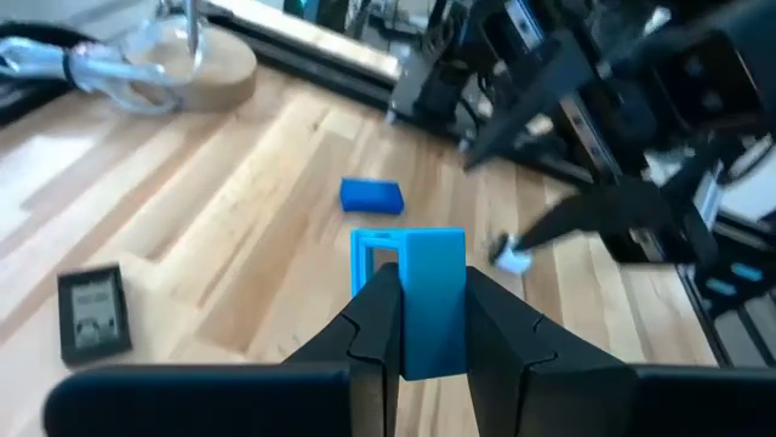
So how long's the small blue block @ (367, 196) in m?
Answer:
0.065 m
